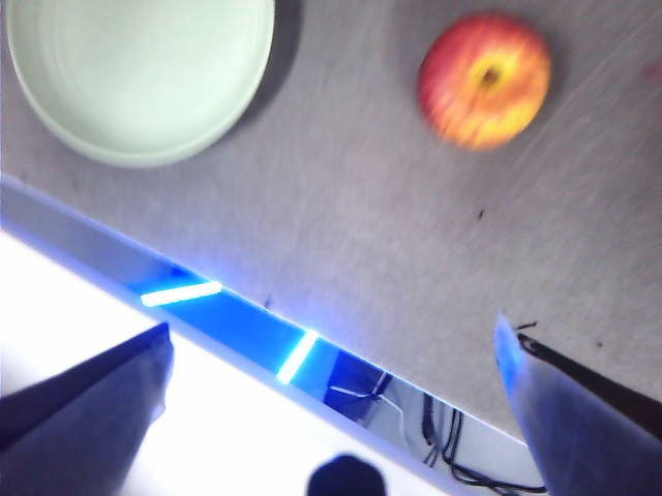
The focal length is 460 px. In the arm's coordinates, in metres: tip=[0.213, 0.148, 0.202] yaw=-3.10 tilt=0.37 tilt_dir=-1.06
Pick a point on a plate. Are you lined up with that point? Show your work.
Plate: at (139, 83)
Spot straight below the gripper: (385, 272)
Error right in the picture ≈ -0.179 m
Error up in the picture ≈ 0.134 m
Picture right, in the arm's axes = (cos(yaw), sin(yaw)) = (cos(-3.10), sin(-3.10)) = (-0.999, -0.042)
Picture up, in the arm's axes = (-sin(yaw), cos(yaw)) = (0.042, -0.999)
Move = error right × picture right + error up × picture up = -0.179 × (-0.999, -0.042) + 0.134 × (0.042, -0.999) = (0.184, -0.126) m
New position = tip + move = (0.213, 0.148) + (0.184, -0.126) = (0.397, 0.022) m
Length of the move = √(0.184² + (-0.126)²) = 0.223 m
Lined up (within 0.02 m)? 0.223 ≥ 0.02, so no
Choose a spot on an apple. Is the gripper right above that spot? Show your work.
Apple: at (483, 74)
Spot straight below the gripper: (385, 272)
Error right in the picture ≈ 0.054 m
Error up in the picture ≈ 0.115 m
Picture right, in the arm's axes = (cos(yaw), sin(yaw)) = (cos(-3.10), sin(-3.10)) = (-0.999, -0.042)
Picture up, in the arm's axes = (-sin(yaw), cos(yaw)) = (0.042, -0.999)
Move = error right × picture right + error up × picture up = 0.054 × (-0.999, -0.042) + 0.115 × (0.042, -0.999) = (-0.049, -0.117) m
New position = tip + move = (0.213, 0.148) + (-0.049, -0.117) = (0.164, 0.031) m
Length of the move = √((-0.049)² + (-0.117)²) = 0.127 m
Lined up (within 0.02 m)? 0.127 ≥ 0.02, so no
